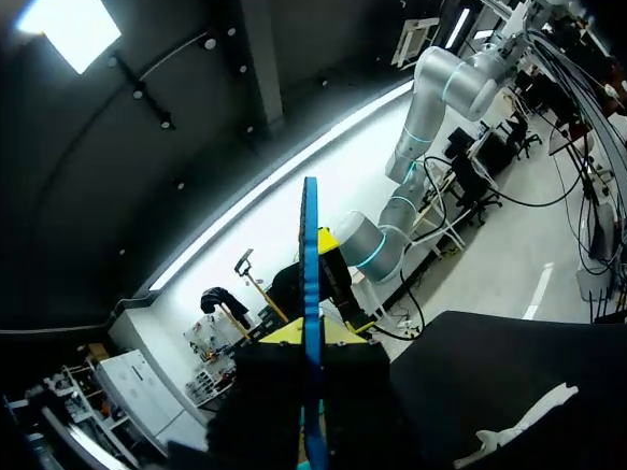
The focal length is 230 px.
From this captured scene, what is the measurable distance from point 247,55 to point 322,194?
7.135 ft

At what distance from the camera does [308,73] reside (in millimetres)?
2934

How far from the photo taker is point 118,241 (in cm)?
256.2

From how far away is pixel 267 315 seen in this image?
2679 millimetres

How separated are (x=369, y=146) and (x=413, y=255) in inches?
74.49

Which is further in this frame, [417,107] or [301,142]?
[301,142]

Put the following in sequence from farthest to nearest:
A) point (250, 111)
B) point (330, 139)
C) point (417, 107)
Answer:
point (330, 139)
point (250, 111)
point (417, 107)

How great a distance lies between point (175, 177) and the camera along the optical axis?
2778 millimetres

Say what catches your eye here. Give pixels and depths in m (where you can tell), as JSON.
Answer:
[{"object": "insole", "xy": [311, 298], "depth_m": 0.104}, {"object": "shoe", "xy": [521, 422]}]

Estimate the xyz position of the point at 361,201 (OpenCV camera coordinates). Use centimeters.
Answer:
(71.8, -49.6, 328.7)

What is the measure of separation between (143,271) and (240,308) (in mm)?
1928

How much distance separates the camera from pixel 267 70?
1984 millimetres

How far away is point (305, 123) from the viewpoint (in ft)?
10.668

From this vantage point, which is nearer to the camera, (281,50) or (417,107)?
(417,107)

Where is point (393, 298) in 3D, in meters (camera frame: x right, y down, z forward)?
(1.174, 0.934, 3.106)

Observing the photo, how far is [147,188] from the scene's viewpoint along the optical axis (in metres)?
2.462

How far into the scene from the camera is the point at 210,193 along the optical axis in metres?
3.031

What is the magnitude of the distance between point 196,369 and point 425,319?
3.361m
